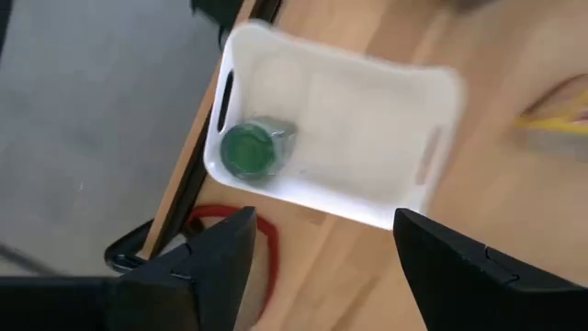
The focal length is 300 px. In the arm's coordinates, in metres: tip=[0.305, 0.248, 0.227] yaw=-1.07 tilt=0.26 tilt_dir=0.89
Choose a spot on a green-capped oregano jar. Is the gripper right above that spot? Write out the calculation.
Green-capped oregano jar: at (258, 141)
Where the gripper would land: (327, 163)
Offset right in the picture ≈ -0.055 m
Offset up in the picture ≈ 0.027 m
Picture right, in the arm's axes = (cos(yaw), sin(yaw)) = (cos(-1.07), sin(-1.07)) = (0.480, -0.877)
Picture up, in the arm's axes = (-sin(yaw), cos(yaw)) = (0.877, 0.480)
Move = offset right × picture right + offset up × picture up = -0.055 × (0.480, -0.877) + 0.027 × (0.877, 0.480) = (-0.003, 0.061) m
New position = tip + move = (0.305, 0.248) + (-0.003, 0.061) = (0.302, 0.309) m
Distance to move = √((-0.003)² + 0.061²) = 0.061 m
Lined up (within 0.02 m)? 0.061 ≥ 0.02, so no
